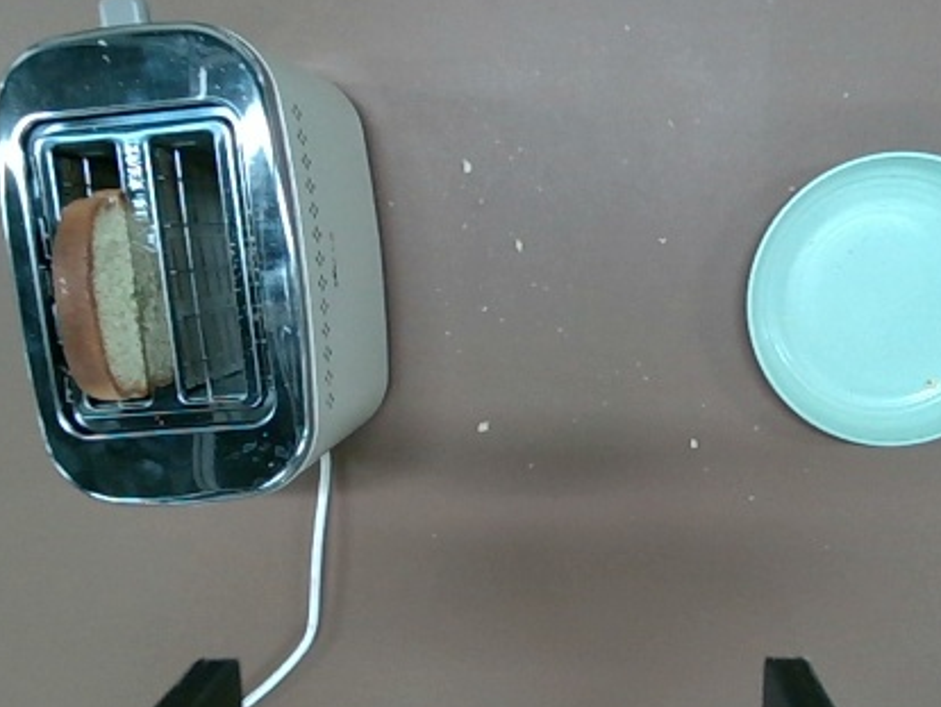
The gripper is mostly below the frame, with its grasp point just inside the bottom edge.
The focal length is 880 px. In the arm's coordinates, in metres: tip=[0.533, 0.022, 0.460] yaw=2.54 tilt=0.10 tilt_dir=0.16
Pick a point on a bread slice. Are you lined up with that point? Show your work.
Bread slice: pixel (107, 271)
Where the gripper would land: (594, 330)
Gap right in the picture ~ -0.227 m
Gap up in the picture ~ 0.060 m
Picture right, in the arm's axes = (cos(yaw), sin(yaw)) = (cos(2.54), sin(2.54)) = (-0.824, 0.566)
Picture up, in the arm's axes = (-sin(yaw), cos(yaw)) = (-0.566, -0.824)
Move = gap right * picture right + gap up * picture up = -0.227 * (-0.824, 0.566) + 0.060 * (-0.566, -0.824) = (0.153, -0.178) m
New position = tip + move = (0.533, 0.022) + (0.153, -0.178) = (0.686, -0.156) m
Distance to move = sqrt(0.153**2 + (-0.178)**2) = 0.235 m
Lined up (within 0.02 m)? 0.235 >= 0.02, so no
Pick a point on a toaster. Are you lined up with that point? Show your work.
Toaster: pixel (232, 151)
Where the gripper would land: (594, 330)
Gap right in the picture ~ -0.172 m
Gap up in the picture ~ 0.117 m
Picture right, in the arm's axes = (cos(yaw), sin(yaw)) = (cos(2.54), sin(2.54)) = (-0.824, 0.566)
Picture up, in the arm's axes = (-sin(yaw), cos(yaw)) = (-0.566, -0.824)
Move = gap right * picture right + gap up * picture up = -0.172 * (-0.824, 0.566) + 0.117 * (-0.566, -0.824) = (0.076, -0.194) m
New position = tip + move = (0.533, 0.022) + (0.076, -0.194) = (0.609, -0.172) m
Distance to move = sqrt(0.076**2 + (-0.194)**2) = 0.208 m
Lined up (within 0.02 m)? 0.208 >= 0.02, so no
